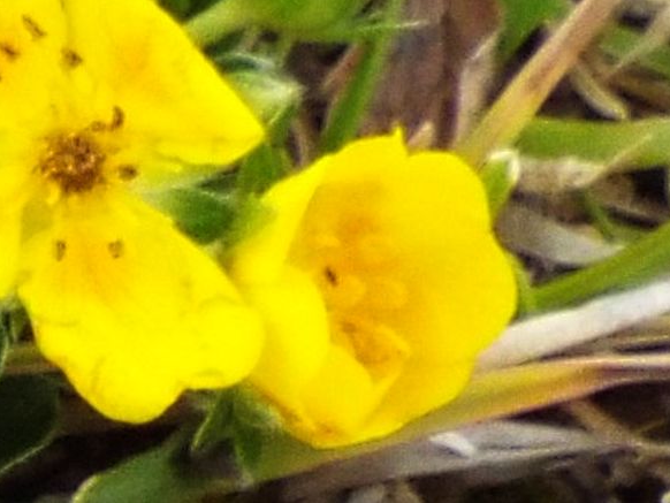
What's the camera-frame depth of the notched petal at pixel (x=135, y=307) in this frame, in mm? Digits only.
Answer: 101
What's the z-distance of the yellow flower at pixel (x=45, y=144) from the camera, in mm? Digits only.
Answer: 103
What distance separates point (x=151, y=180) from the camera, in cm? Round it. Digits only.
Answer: 10
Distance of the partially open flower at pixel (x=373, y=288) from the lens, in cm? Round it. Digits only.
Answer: 11
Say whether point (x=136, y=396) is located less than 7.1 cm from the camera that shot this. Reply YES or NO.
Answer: NO.
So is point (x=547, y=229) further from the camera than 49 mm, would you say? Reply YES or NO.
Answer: YES.
